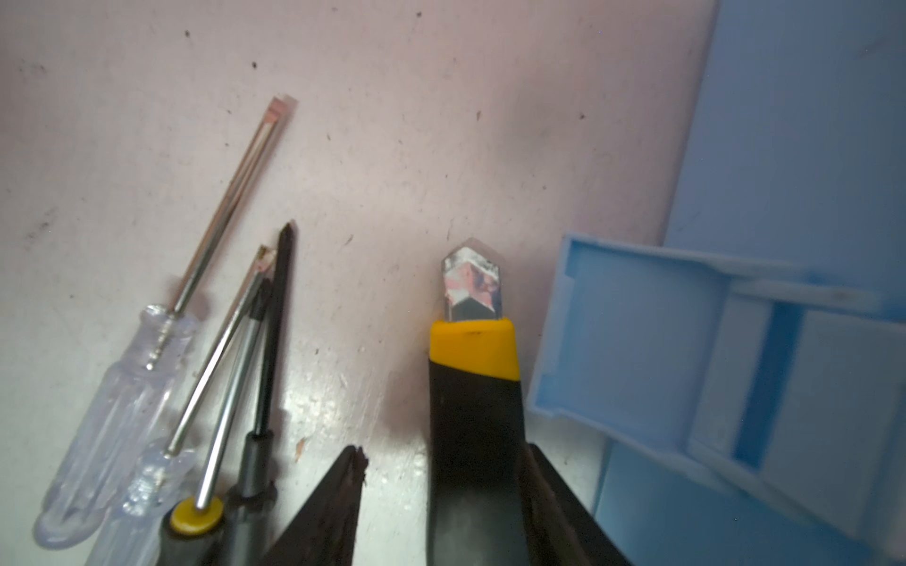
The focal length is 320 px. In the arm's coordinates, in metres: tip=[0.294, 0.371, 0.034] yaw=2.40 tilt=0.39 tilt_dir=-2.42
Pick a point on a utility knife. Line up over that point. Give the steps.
Utility knife: pixel (473, 391)
Where the gripper would land: (430, 445)
Gap right in the picture: about 0.014 m
Gap up in the picture: about 0.017 m
Picture right, in the arm's axes = (cos(yaw), sin(yaw)) = (cos(2.40), sin(2.40)) = (-0.737, 0.675)
Picture up, in the arm's axes = (-sin(yaw), cos(yaw)) = (-0.675, -0.737)
Move = gap right * picture right + gap up * picture up = 0.014 * (-0.737, 0.675) + 0.017 * (-0.675, -0.737) = (-0.022, -0.003) m
New position = tip + move = (0.294, 0.371) + (-0.022, -0.003) = (0.272, 0.368) m
Length of the move = sqrt((-0.022)^2 + (-0.003)^2) = 0.022 m
Lined up to begin with (within 0.02 m)? 0.022 >= 0.02, so no
